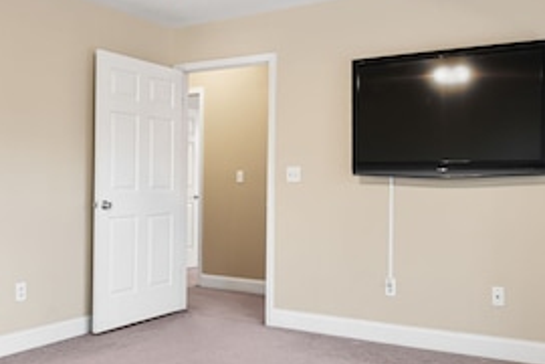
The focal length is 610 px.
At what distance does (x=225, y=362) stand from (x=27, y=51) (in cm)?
234

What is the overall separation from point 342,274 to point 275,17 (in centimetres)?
197

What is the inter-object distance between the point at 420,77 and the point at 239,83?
264cm

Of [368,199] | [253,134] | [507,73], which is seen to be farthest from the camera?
[253,134]

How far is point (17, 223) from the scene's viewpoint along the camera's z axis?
3968mm

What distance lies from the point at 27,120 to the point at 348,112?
2154mm

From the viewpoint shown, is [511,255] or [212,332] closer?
[511,255]

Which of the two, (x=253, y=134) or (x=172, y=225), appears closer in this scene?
(x=172, y=225)

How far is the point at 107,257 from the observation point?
14.4 feet

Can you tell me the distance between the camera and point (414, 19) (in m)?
4.02

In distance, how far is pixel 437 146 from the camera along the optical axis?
382 cm

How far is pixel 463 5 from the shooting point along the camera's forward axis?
12.6 ft

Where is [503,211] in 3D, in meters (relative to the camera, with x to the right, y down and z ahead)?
(1.42, 0.17, 3.71)

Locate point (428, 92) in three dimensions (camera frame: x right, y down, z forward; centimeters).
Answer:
(100, -58, 385)

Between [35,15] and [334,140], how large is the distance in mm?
2186

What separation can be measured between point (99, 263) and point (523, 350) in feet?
9.27

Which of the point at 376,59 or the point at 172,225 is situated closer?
the point at 376,59

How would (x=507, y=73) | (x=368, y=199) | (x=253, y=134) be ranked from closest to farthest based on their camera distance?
(x=507, y=73) < (x=368, y=199) < (x=253, y=134)

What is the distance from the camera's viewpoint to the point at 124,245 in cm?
452

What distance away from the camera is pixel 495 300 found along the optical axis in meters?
3.74

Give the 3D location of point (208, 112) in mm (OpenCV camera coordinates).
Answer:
(-656, -737, 6371)

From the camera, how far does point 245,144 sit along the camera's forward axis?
243 inches

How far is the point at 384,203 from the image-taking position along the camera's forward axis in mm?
4160
